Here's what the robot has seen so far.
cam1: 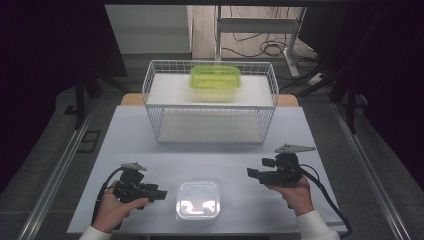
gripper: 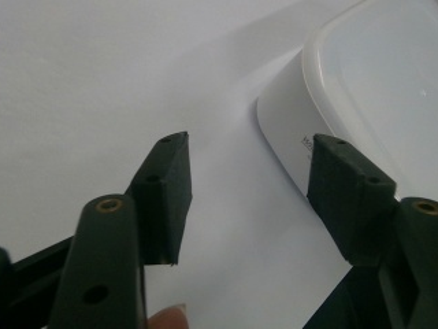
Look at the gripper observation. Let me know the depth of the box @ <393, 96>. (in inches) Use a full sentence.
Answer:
The depth of the box @ <393, 96> is 5.5 inches.
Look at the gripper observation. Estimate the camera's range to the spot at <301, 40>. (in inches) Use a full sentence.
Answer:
The spot at <301, 40> appears at a camera distance of 8.4 inches.
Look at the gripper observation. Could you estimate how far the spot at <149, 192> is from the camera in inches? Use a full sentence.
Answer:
The z-distance from the camera to the spot at <149, 192> is 2.9 inches.
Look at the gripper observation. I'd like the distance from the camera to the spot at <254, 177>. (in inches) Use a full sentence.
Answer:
The depth of the spot at <254, 177> is 6.8 inches.
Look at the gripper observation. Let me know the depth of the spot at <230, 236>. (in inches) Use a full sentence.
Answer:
The spot at <230, 236> appears at a camera distance of 6.3 inches.
